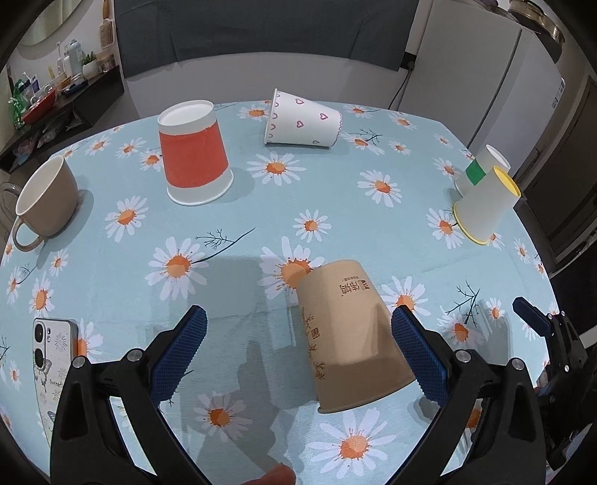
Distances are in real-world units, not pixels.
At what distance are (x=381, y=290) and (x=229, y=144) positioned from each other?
0.849 ft

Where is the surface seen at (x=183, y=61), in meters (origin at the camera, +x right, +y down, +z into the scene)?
(-0.426, -0.675, 0.571)

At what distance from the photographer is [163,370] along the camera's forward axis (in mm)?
63

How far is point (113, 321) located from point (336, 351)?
0.184 metres

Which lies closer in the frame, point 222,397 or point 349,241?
point 222,397

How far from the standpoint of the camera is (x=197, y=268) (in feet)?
0.603

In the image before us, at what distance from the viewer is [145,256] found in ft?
0.597

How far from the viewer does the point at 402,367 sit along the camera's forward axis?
10.0cm

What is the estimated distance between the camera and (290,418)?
0.130 m

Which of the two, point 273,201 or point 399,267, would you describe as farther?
point 273,201

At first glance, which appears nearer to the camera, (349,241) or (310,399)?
(310,399)

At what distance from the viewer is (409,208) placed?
0.256 m

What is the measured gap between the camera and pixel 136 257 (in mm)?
179

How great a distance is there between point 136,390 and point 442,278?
261 millimetres

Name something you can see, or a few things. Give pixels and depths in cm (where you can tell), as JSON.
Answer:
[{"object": "phone", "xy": [52, 358]}, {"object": "tan mug", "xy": [47, 202]}, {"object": "brown paper cup", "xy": [349, 336], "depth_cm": 11.4}, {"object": "orange cup", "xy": [194, 153], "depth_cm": 17.7}]

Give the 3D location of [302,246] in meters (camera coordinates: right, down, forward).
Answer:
(0.004, 0.002, 0.209)

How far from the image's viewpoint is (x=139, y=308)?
156 mm

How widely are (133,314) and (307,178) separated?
0.229 metres
